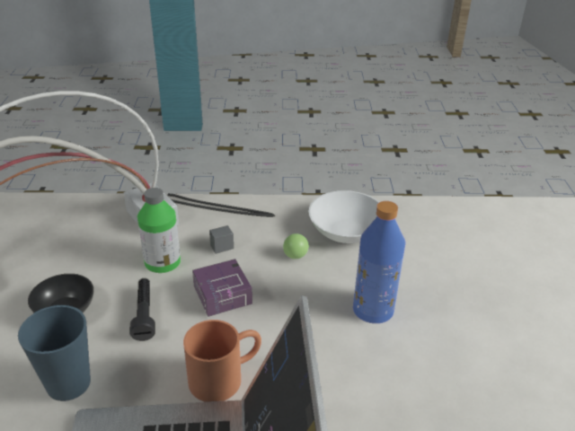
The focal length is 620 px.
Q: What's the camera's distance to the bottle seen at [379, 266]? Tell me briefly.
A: Looks like 90 cm.
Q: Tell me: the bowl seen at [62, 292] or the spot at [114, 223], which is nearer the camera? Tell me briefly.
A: Looks like the bowl seen at [62, 292].
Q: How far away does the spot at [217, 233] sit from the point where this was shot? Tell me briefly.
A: Its depth is about 109 cm.
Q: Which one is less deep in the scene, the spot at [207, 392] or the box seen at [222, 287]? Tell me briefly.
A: That would be the spot at [207, 392].
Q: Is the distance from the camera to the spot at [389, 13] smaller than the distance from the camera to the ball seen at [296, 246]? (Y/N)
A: N
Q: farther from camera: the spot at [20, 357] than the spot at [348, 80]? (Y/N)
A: N
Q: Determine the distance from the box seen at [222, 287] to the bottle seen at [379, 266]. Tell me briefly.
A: Straight line: 25 cm.
